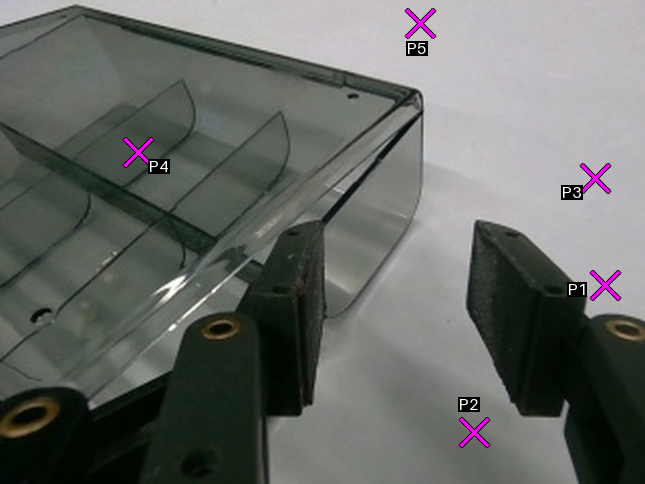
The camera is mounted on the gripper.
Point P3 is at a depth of 15.5 centimetres.
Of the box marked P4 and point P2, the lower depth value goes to point P2.
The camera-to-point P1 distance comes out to 12.9 centimetres.
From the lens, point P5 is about 24.7 centimetres away.
